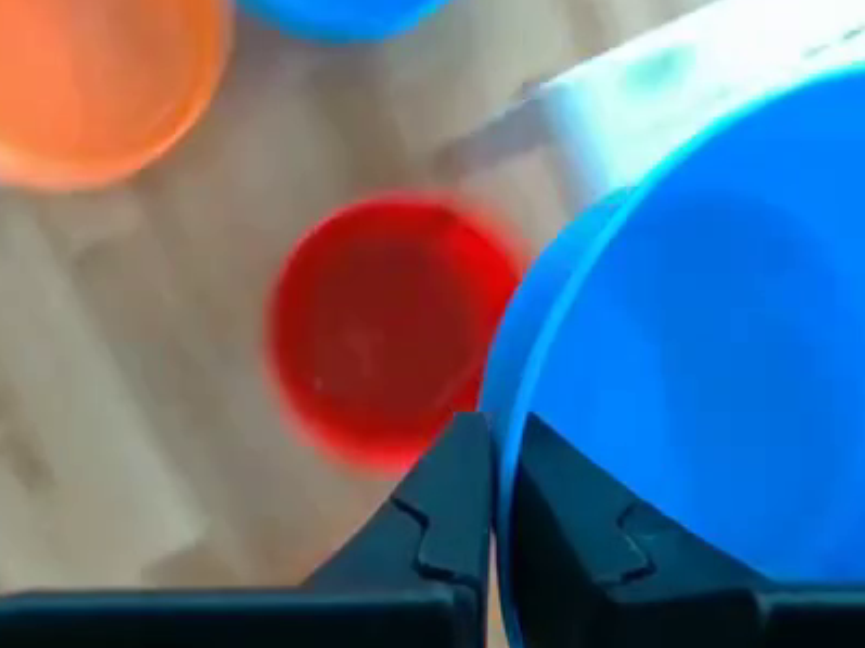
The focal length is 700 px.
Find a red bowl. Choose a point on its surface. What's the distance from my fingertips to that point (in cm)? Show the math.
Where the fingertips would meet: pixel (499, 436), depth ≈ 10.9 cm
Red bowl: pixel (397, 284), depth ≈ 32.7 cm
Forward = object depth - fingertip depth = 32.7 - 10.9 = 21.8 cm
Right of the fingertips ≈ -2.6 cm
Down from the fingertips ≈ -3.4 cm
Straight-line distance = √(forward² + right² + down²) = √(21.8² + (-2.6)² + (-3.4)²) = 22.2 cm
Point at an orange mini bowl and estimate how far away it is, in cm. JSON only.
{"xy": [50, 27], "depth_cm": 29.3}
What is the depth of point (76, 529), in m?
0.318
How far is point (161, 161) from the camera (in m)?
0.310
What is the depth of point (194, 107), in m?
0.309
